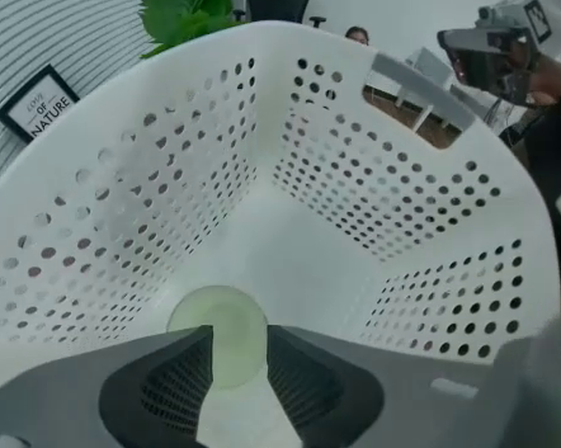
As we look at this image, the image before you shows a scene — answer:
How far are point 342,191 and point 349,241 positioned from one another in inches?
3.21

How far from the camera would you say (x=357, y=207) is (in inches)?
8.69

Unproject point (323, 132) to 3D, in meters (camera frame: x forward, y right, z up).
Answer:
(0.177, 0.042, 0.087)

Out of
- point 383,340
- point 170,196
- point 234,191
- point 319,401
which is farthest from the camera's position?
point 234,191

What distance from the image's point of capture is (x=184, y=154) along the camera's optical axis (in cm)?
12.6

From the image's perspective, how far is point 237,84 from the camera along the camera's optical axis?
0.132 metres

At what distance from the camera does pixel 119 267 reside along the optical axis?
12.0cm

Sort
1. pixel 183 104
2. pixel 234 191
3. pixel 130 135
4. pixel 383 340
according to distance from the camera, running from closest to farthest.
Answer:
pixel 130 135 → pixel 183 104 → pixel 383 340 → pixel 234 191

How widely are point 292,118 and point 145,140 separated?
0.457 ft

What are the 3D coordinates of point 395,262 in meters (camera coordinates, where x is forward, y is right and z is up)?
(0.235, 0.150, -0.047)

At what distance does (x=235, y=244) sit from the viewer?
0.810 ft

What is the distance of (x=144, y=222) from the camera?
12.4cm

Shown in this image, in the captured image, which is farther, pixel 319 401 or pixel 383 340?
pixel 383 340

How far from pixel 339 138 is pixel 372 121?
0.115ft

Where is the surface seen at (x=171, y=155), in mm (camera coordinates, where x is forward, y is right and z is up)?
(117, -74, 49)

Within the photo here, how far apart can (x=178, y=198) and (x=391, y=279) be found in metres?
0.264

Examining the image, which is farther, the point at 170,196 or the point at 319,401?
the point at 170,196

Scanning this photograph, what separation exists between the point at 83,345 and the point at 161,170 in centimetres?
19.0

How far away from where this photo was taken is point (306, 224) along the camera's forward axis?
0.888 ft

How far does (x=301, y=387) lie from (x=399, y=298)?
175mm

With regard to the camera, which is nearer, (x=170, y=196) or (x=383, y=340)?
(x=170, y=196)

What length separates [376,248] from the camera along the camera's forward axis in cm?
24.4

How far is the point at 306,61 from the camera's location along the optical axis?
0.437 ft
